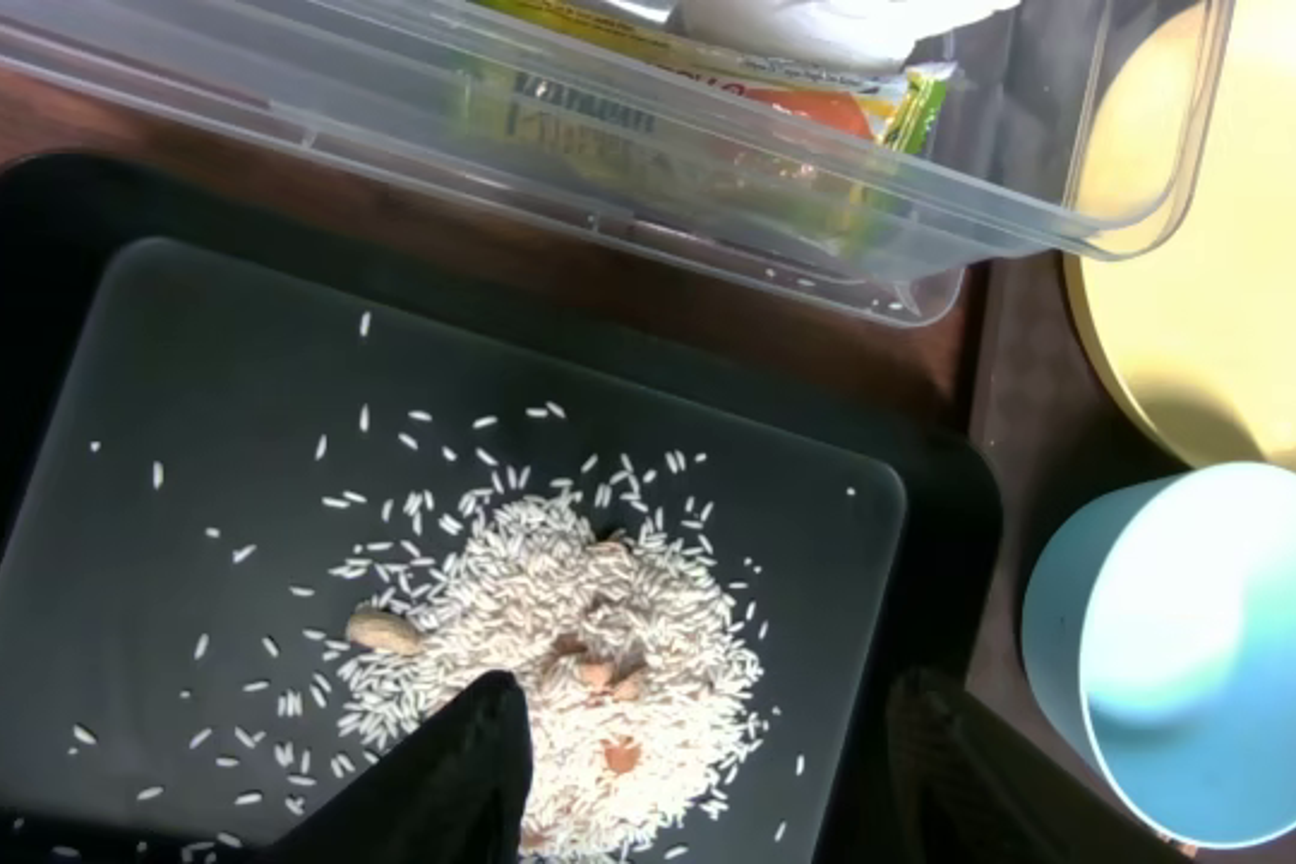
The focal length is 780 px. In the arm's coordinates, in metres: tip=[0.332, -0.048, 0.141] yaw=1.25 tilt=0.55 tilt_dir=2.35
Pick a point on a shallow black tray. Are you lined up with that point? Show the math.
Shallow black tray: pixel (121, 313)
Where the gripper would land: (570, 558)
Gap right in the image ~ -0.122 m
Gap up in the image ~ 0.069 m
Image right, in the arm's axes = (cos(yaw), sin(yaw)) = (cos(1.25), sin(1.25)) = (0.315, 0.949)
Image up, in the arm's axes = (-sin(yaw), cos(yaw)) = (-0.949, 0.315)
Move = gap right * image right + gap up * image up = -0.122 * (0.315, 0.949) + 0.069 * (-0.949, 0.315) = (-0.104, -0.094) m
Goal = tip + move = (0.332, -0.048) + (-0.104, -0.094) = (0.228, -0.142) m
Length of the move = sqrt((-0.104)**2 + (-0.094)**2) = 0.140 m
Lined up (within 0.02 m)? 0.140 >= 0.02, so no
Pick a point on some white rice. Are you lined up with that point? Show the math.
White rice: pixel (558, 630)
Where the gripper would land: (570, 558)
Gap right in the image ~ -0.004 m
Gap up in the image ~ -0.021 m
Image right, in the arm's axes = (cos(yaw), sin(yaw)) = (cos(1.25), sin(1.25)) = (0.315, 0.949)
Image up, in the arm's axes = (-sin(yaw), cos(yaw)) = (-0.949, 0.315)
Move = gap right * image right + gap up * image up = -0.004 * (0.315, 0.949) + (-0.021) * (-0.949, 0.315) = (0.019, -0.010) m
Goal = tip + move = (0.332, -0.048) + (0.019, -0.010) = (0.351, -0.058) m
Length of the move = sqrt(0.019**2 + (-0.010)**2) = 0.021 m
Lined up (within 0.02 m)? 0.021 >= 0.02, so no
